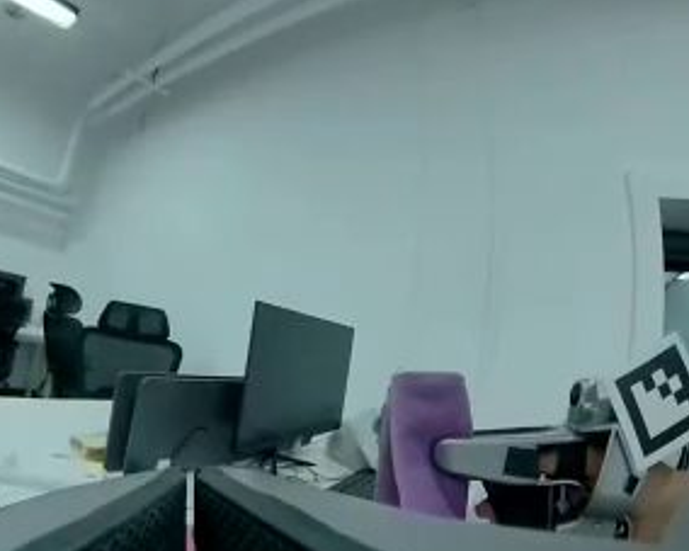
Which is the more faraway one, pixel (8, 200) or pixel (399, 314)? Format: JSON
Answer: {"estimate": "pixel (8, 200)"}
Does pixel (183, 185) sit beyond the 500 cm mark from the camera? Format: JSON
Answer: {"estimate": false}
Need depth of pixel (168, 154) from the camera. In cm, please. Format: JSON
Answer: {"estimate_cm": 244}
what is distance of pixel (445, 64) to the camera
In cm, please. Format: JSON
Answer: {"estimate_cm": 171}
Depth to pixel (134, 292), please. In cm, please. Format: JSON
Answer: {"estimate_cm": 227}
how far away is pixel (183, 214) from the camera in this shot
In cm, please. Format: JSON
Answer: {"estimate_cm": 222}
